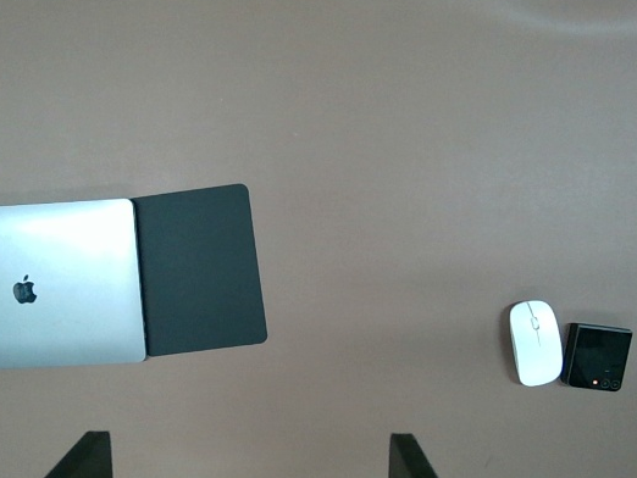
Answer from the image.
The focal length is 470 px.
Which side edge, right or left, would the phone leave the frame through if it took the longest horizontal path out?
left
If the camera wanted to lean toward the phone, which way would it lean, left or right?
right
If the goal is to get the mouse nearer the photo's vertical midline, should I tap its right or left side?
right
What sign is the mouse's horizontal offset from centre if rightward counts as positive, positive or negative?
positive
